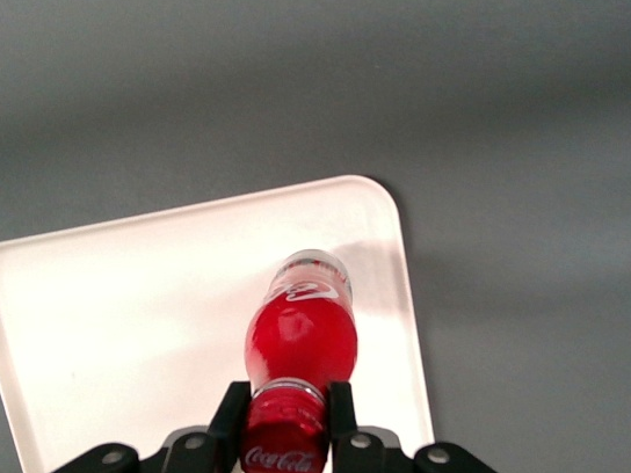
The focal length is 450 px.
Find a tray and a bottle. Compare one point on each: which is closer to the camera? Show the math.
Tray: at (114, 320), depth: about 37.8 cm
Bottle: at (302, 337), depth: about 17.1 cm
Comparison: 17.1 < 37.8
Closer to the camera: bottle
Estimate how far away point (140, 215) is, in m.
0.360
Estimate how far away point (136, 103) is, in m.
0.346
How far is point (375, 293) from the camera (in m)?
0.340
